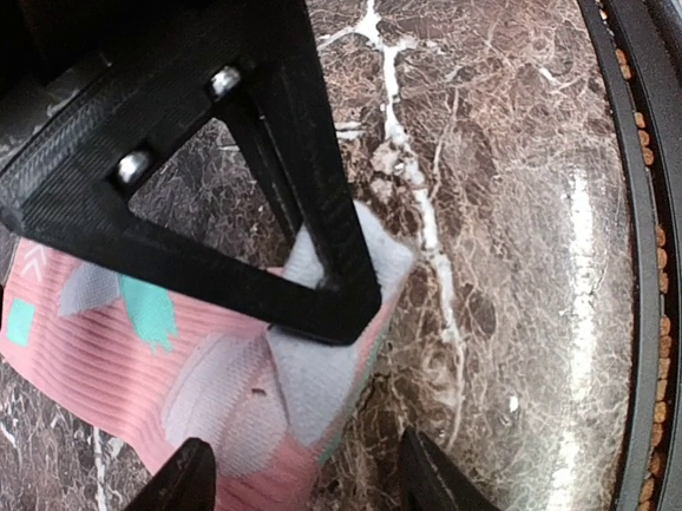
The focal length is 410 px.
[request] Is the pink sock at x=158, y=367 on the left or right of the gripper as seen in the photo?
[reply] left
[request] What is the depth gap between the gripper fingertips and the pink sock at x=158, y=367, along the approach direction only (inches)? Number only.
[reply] 2.1
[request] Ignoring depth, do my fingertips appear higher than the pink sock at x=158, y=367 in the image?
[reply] no
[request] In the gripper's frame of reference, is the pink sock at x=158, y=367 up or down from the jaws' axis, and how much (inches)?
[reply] 0.8 down
